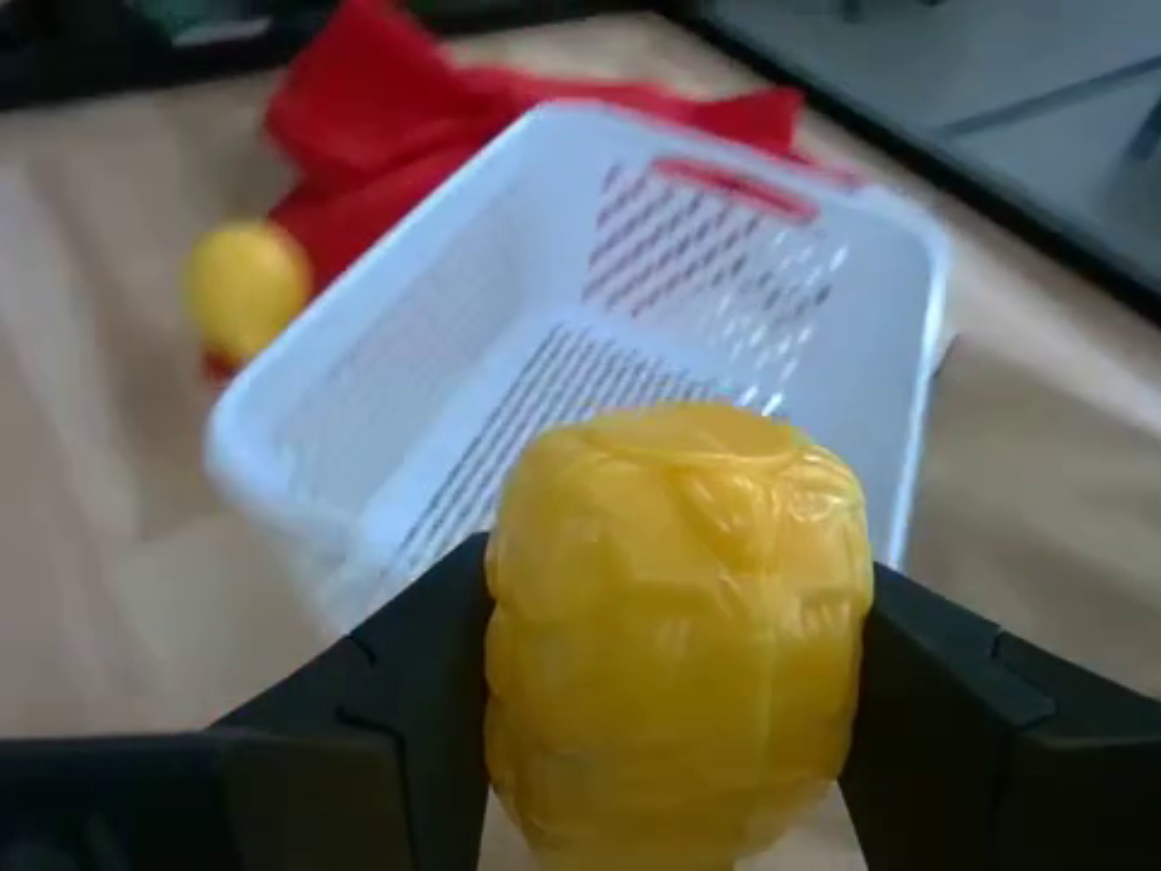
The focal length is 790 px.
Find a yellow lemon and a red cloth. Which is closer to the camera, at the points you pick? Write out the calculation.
Yellow lemon: at (250, 274), depth: about 27.6 cm
Red cloth: at (380, 119), depth: about 35.0 cm
Compare the depths: 27.6 < 35.0
Closer to the camera: yellow lemon
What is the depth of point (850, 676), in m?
0.08
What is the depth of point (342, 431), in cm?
22.0
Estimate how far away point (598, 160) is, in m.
0.29
